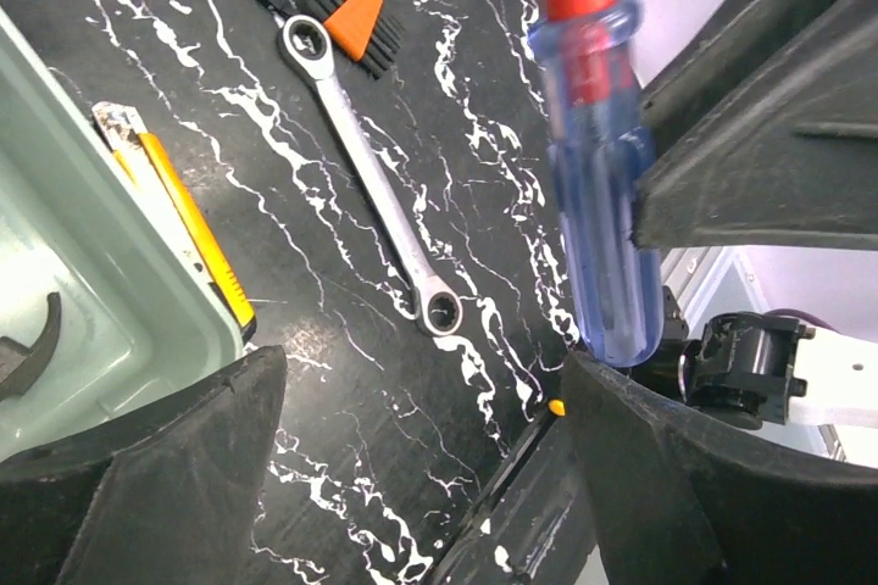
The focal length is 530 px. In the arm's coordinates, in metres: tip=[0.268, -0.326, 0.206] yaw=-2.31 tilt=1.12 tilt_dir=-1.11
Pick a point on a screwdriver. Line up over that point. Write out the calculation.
Screwdriver: pixel (601, 149)
Going straight down, the gripper lands at: (225, 358)
Offset right in the picture ≈ -0.004 m
Offset up in the picture ≈ 0.041 m
Picture right, in the arm's axes = (cos(yaw), sin(yaw)) = (cos(-2.31), sin(-2.31)) = (-0.674, -0.739)
Picture up, in the arm's axes = (-sin(yaw), cos(yaw)) = (0.739, -0.674)
Move = offset right × picture right + offset up × picture up = -0.004 × (-0.674, -0.739) + 0.041 × (0.739, -0.674) = (0.033, -0.025) m
New position = tip + move = (0.268, -0.326) + (0.033, -0.025) = (0.301, -0.351) m
Distance to move = √(0.033² + (-0.025)²) = 0.041 m
Lined up to begin with (within 0.02 m)? 0.041 ≥ 0.02, so no
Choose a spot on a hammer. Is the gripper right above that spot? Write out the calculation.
Hammer: pixel (14, 365)
Going straight down, the gripper lands at: (225, 358)
Offset right in the picture ≈ -0.096 m
Offset up in the picture ≈ -0.003 m
Picture right, in the arm's axes = (cos(yaw), sin(yaw)) = (cos(-2.31), sin(-2.31)) = (-0.674, -0.739)
Picture up, in the arm's axes = (-sin(yaw), cos(yaw)) = (0.739, -0.674)
Move = offset right × picture right + offset up × picture up = -0.096 × (-0.674, -0.739) + (-0.003) × (0.739, -0.674) = (0.062, 0.073) m
New position = tip + move = (0.268, -0.326) + (0.062, 0.073) = (0.330, -0.253) m
Distance to move = √(0.062² + 0.073²) = 0.096 m
Lined up (within 0.02 m)? 0.096 ≥ 0.02, so no
